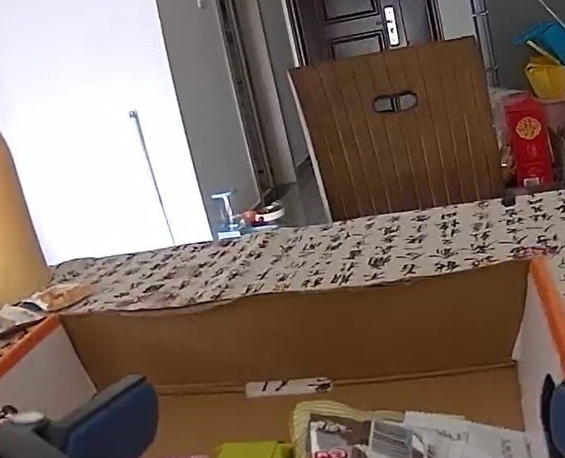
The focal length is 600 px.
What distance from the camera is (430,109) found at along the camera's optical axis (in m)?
1.18

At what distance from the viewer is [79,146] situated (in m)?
3.00

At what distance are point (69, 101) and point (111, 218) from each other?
64.7 centimetres

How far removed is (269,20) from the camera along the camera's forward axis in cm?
425.3

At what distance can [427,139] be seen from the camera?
1.18 m

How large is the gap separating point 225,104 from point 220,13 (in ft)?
2.02

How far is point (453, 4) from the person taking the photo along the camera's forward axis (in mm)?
4334

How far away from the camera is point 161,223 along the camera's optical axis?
3.03m

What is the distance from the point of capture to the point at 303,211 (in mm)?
3519

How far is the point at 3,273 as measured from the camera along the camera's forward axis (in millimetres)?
683

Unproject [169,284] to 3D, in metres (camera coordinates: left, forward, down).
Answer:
(0.121, 0.634, 0.059)

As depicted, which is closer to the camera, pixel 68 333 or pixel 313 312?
pixel 313 312

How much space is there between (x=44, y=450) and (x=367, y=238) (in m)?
0.56

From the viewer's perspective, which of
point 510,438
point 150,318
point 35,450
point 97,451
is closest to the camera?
point 35,450

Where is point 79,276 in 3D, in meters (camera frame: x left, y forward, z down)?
(0.262, 0.745, 0.059)

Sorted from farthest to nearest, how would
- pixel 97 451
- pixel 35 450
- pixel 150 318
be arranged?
pixel 150 318, pixel 97 451, pixel 35 450

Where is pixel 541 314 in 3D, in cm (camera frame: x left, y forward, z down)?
(-12.6, 27.4, 4.2)

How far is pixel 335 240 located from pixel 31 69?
2812 millimetres

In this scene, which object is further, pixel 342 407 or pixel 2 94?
pixel 2 94

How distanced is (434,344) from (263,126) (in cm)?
375.8

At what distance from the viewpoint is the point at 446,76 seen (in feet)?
3.86

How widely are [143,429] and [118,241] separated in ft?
10.20
